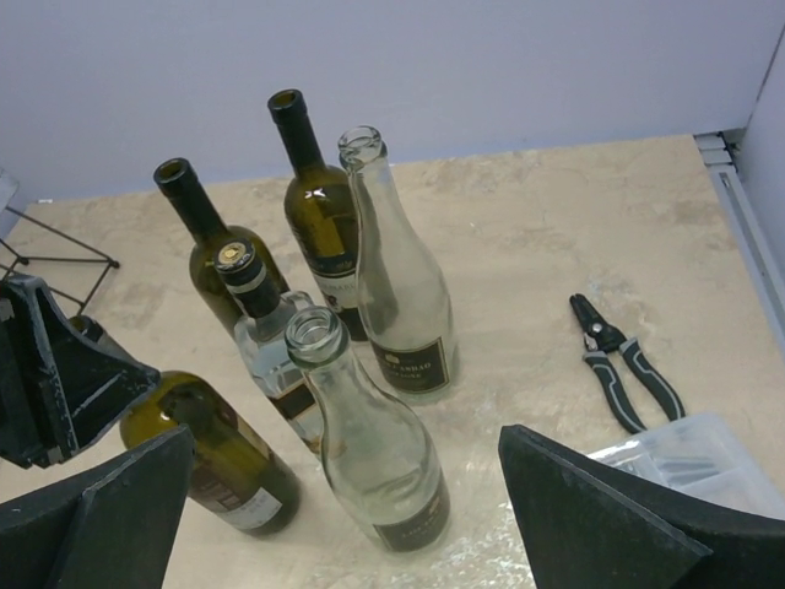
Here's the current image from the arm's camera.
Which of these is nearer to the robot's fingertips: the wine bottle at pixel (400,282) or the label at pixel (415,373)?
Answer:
wine bottle
